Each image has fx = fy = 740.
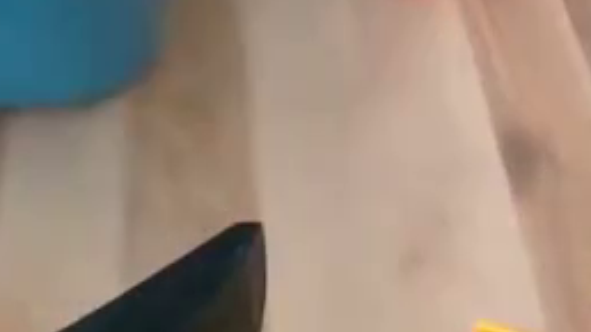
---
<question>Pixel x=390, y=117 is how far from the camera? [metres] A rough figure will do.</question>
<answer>0.27 m</answer>
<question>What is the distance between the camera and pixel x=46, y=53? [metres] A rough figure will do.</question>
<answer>0.25 m</answer>
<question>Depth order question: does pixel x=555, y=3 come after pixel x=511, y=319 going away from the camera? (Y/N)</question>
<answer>Y</answer>
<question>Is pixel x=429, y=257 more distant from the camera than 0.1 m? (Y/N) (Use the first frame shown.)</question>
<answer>Y</answer>
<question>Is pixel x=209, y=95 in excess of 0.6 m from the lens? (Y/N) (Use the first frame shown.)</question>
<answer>N</answer>
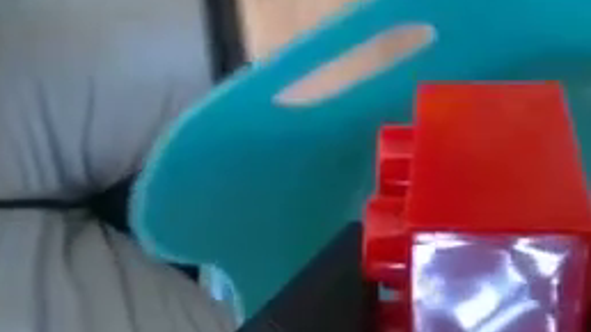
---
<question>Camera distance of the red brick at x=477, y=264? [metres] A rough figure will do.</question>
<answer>0.07 m</answer>
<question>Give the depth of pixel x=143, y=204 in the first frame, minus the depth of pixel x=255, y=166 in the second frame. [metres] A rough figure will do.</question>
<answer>0.06 m</answer>
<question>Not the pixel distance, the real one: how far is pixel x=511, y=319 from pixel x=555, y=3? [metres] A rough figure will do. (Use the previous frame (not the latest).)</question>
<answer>0.14 m</answer>
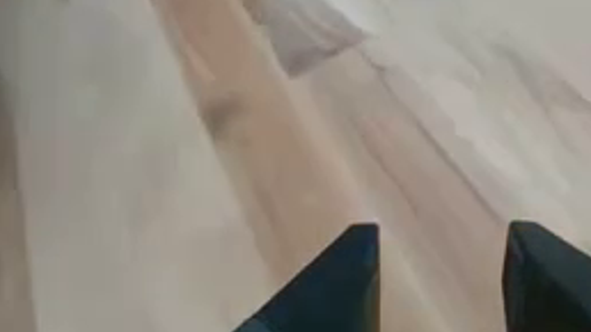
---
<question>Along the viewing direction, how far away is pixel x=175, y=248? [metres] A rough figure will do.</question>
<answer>0.29 m</answer>
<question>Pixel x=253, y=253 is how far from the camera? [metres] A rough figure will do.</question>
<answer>0.27 m</answer>
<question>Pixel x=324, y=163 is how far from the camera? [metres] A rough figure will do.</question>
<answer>0.29 m</answer>
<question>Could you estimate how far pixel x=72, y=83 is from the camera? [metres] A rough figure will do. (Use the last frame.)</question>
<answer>0.40 m</answer>
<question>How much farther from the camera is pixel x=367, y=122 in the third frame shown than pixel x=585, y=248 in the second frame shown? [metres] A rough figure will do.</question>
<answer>0.23 m</answer>
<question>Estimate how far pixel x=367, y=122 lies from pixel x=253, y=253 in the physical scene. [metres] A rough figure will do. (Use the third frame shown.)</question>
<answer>0.07 m</answer>
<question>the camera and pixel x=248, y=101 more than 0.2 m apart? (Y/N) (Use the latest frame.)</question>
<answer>Y</answer>
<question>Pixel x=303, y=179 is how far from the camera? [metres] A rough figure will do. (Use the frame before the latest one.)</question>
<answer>0.22 m</answer>
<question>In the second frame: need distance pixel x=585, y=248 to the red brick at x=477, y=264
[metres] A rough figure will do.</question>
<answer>0.01 m</answer>
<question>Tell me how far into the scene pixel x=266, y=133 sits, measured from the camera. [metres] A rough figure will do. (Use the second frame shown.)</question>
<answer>0.20 m</answer>
